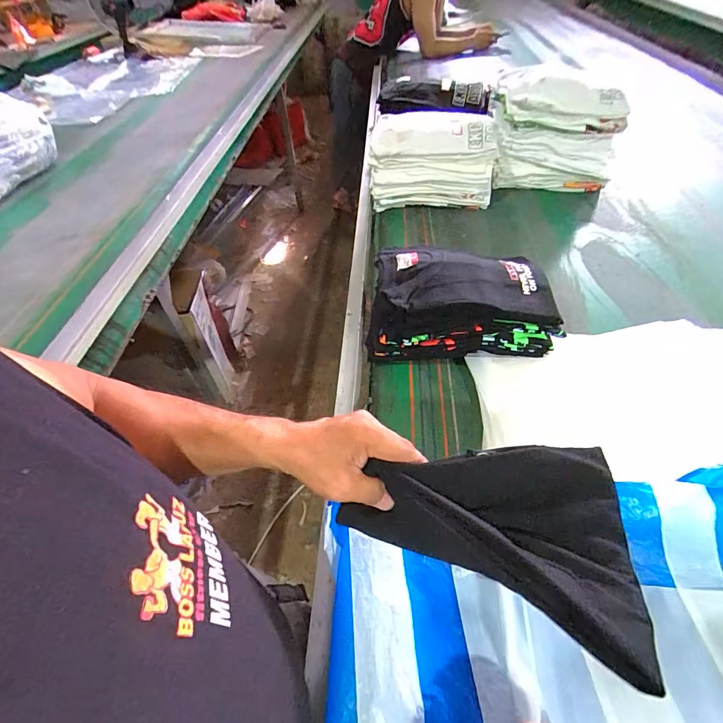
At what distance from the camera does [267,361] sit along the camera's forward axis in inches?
74.01

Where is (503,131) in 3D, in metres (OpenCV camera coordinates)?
(0.341, -0.551, 0.940)

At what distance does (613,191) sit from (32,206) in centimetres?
156.0

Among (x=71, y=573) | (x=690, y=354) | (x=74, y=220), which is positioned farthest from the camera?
(x=74, y=220)

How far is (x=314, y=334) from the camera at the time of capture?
2.007 meters

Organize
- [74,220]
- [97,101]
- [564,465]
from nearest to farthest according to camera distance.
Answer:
[564,465] < [74,220] < [97,101]

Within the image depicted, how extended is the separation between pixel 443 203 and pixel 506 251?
9.23 inches

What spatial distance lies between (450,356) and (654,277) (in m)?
0.491

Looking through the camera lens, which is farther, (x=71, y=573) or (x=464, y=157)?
(x=464, y=157)

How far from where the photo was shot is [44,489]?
174 mm

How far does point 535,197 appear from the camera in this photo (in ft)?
3.294

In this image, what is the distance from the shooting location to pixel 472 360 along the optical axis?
626 mm

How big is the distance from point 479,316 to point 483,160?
520 millimetres

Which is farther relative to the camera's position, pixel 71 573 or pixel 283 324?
pixel 283 324

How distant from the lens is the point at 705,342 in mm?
644

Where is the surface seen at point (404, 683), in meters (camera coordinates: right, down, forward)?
(0.041, 0.306, 0.373)

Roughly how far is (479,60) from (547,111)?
5.168 feet

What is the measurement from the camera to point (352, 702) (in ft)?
1.154

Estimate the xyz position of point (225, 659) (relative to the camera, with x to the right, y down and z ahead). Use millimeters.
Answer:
(-80, 175, 230)

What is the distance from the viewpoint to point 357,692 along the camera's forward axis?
0.356 metres

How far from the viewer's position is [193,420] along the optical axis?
15.05 inches

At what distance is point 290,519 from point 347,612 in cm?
100.0

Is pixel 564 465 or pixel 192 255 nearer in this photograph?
pixel 564 465
